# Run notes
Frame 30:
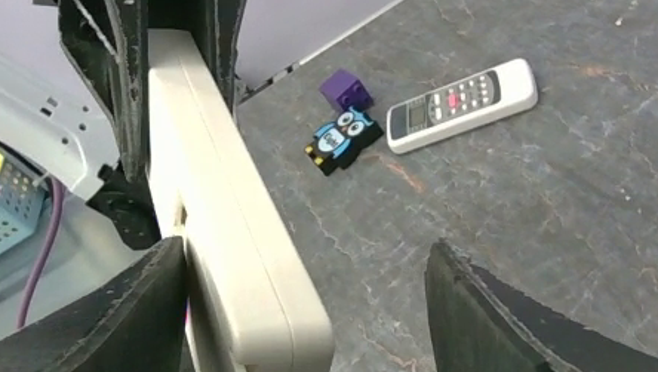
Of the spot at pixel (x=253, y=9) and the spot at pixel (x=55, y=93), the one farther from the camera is the spot at pixel (x=253, y=9).
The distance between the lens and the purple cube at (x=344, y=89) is 636 millimetres.
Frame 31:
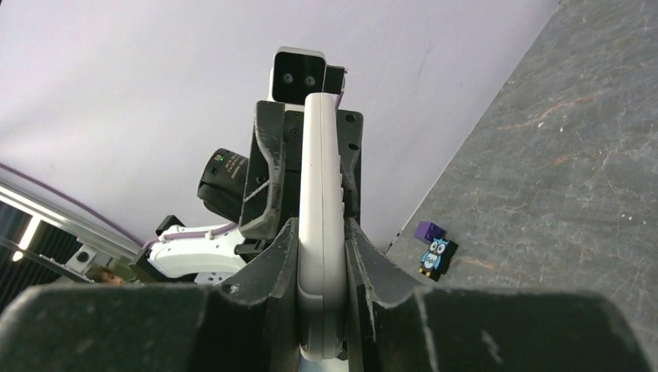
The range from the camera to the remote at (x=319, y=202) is 130 millimetres.
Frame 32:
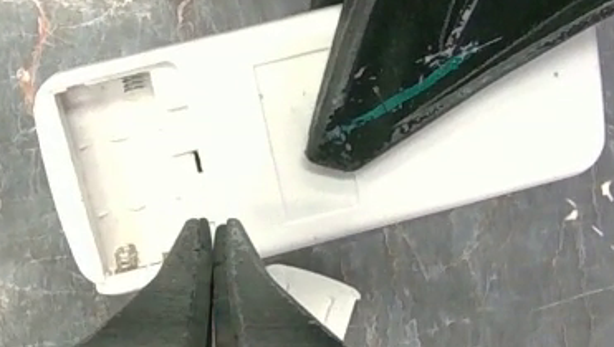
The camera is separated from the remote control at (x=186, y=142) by 161 millimetres.
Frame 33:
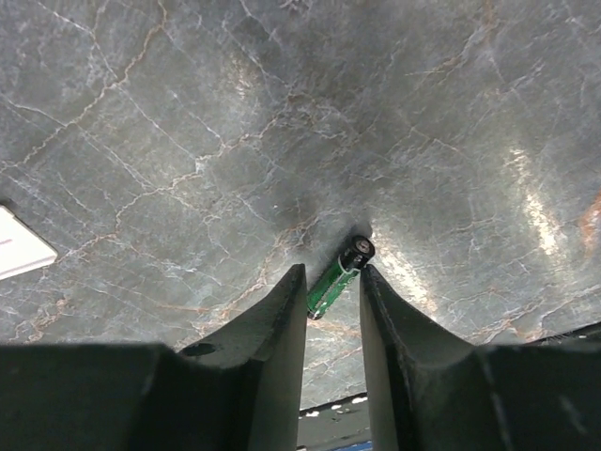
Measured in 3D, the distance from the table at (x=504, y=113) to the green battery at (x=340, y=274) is 80 millimetres.
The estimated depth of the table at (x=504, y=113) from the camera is 112 millimetres.
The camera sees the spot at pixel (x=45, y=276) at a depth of 169 millimetres.
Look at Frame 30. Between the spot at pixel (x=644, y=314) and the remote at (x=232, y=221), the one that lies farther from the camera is the spot at pixel (x=644, y=314).
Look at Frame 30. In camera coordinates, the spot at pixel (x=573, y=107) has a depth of 507 millimetres.
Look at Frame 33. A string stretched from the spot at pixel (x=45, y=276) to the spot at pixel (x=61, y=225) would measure 32 millimetres.
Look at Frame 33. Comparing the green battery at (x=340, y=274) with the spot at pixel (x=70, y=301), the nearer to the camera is the green battery at (x=340, y=274).
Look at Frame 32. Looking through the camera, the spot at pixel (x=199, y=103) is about 159 millimetres away.
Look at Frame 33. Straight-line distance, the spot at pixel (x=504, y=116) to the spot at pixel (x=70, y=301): 181 millimetres.
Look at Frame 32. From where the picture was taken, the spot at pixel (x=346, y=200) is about 171 millimetres away.
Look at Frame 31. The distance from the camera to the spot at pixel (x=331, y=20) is 699 millimetres.
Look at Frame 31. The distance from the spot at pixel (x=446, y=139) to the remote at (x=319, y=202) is 713 millimetres.
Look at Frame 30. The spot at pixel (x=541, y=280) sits 431 millimetres from the camera.
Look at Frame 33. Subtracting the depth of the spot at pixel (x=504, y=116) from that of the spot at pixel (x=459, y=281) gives 48 millimetres.
